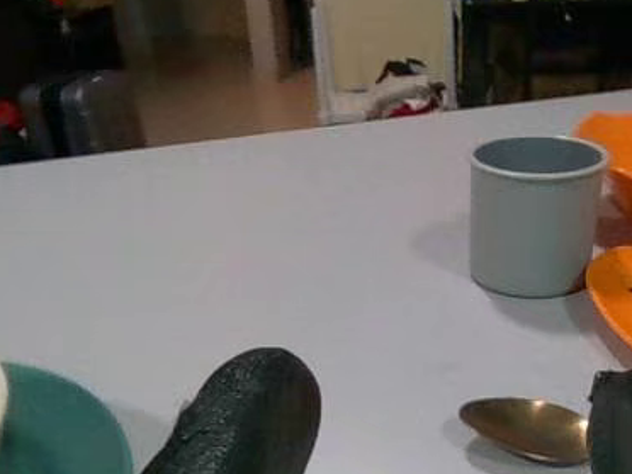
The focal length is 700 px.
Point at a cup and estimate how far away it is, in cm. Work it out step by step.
Position in the image: (534, 182)
Opposite edges: (471, 216), (597, 216)
Size in pixels = 597 − 471 = 126 px
True size ≈ 7.3 cm
Depth = focal length × true size ÷ size in pixels = 700 × 7.3 ÷ 126 = 40.6 cm
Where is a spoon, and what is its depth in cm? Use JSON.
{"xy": [537, 430], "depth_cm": 30.5}
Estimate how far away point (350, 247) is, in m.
0.50
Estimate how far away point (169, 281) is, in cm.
46.3
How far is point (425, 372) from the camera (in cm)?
36.2
